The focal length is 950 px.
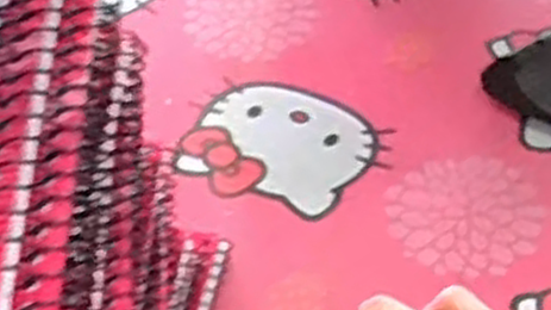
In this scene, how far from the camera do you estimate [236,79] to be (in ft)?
1.539

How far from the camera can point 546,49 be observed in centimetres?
43.4

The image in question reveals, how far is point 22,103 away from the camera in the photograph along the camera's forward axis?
0.672 ft

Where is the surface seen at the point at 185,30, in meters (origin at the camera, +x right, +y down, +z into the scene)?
(-0.047, -0.064, 0.494)

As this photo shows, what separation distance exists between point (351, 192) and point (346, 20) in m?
0.107

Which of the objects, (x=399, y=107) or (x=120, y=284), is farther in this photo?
(x=399, y=107)

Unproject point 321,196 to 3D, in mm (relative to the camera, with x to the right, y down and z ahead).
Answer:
(21, 18, 424)

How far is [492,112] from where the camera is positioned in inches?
17.59

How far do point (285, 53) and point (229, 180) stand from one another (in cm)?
8.1

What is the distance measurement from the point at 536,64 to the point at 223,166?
15.2 centimetres

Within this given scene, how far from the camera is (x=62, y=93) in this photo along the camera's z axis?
0.220 meters

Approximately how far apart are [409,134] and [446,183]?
31mm

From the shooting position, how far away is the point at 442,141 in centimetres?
43.9

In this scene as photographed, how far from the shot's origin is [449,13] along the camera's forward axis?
1.621 ft

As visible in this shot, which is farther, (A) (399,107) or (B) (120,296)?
(A) (399,107)

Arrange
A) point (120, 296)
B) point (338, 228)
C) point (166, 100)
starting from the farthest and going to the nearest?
1. point (166, 100)
2. point (338, 228)
3. point (120, 296)

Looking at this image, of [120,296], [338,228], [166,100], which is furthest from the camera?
[166,100]

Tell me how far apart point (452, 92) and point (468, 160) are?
42mm

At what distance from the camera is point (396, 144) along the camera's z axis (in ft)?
1.440

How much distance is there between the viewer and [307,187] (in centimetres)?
42.8

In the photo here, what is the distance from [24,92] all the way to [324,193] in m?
0.233

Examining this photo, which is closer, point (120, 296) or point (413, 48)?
point (120, 296)

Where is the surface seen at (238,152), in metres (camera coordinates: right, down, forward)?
(-0.017, -0.001, 0.442)
